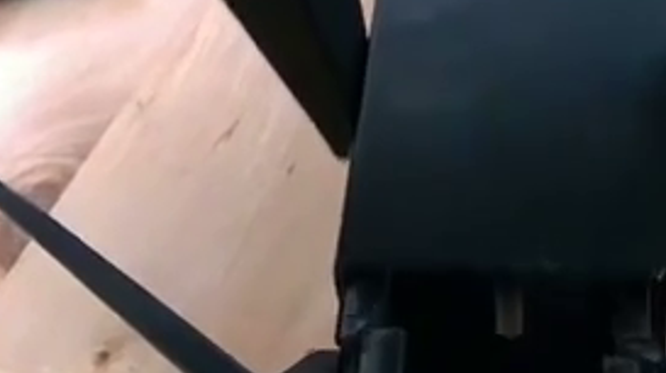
[request] Check whether the distance from the camera to pixel (159,142) is below 10 cm.
[reply] no
[request] Check whether the distance from the camera to pixel (381,291) is below 15 cm.
[reply] yes
[request] Check whether the distance from the camera to pixel (164,98) is below 8.5 cm.
[reply] no
[request] Check whether the distance from the camera to pixel (323,74) is below 30 cm.
[reply] yes
[request] Check whether the distance from the camera to pixel (611,308) is below 20 cm.
[reply] yes
